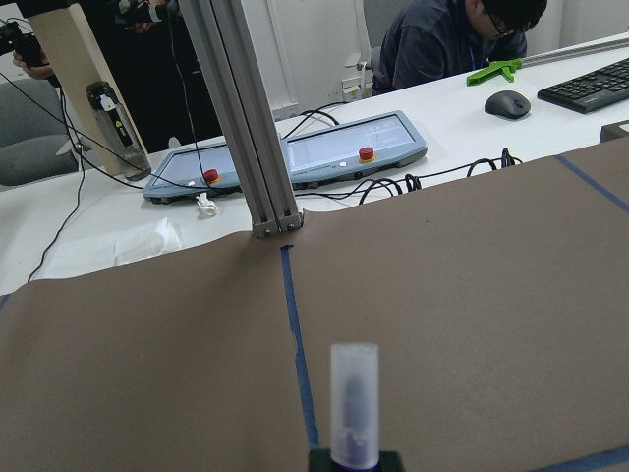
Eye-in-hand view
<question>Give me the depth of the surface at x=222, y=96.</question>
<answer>Approximately 50.6 cm.</answer>
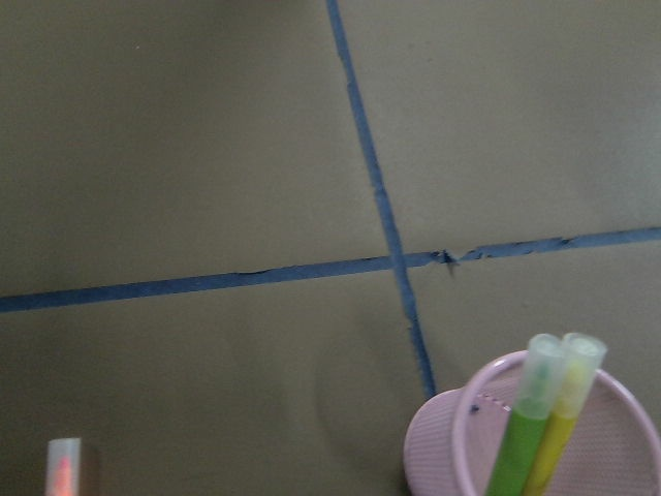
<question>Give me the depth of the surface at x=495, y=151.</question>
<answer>Approximately 38.3 cm.</answer>
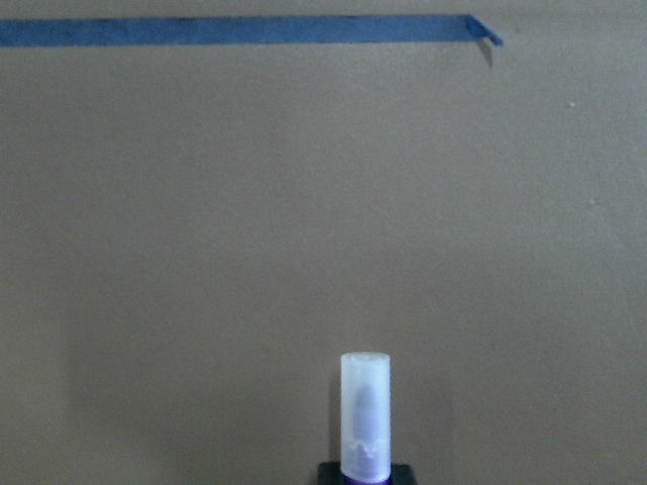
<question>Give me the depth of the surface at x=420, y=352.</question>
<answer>Approximately 16.6 cm.</answer>
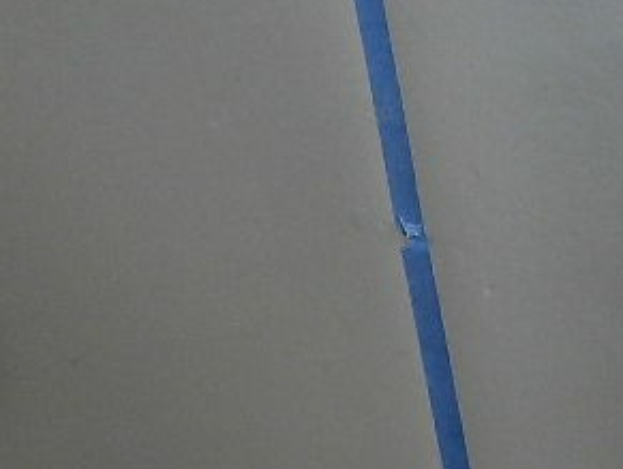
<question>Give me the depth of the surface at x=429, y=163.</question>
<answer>Approximately 35.9 cm.</answer>
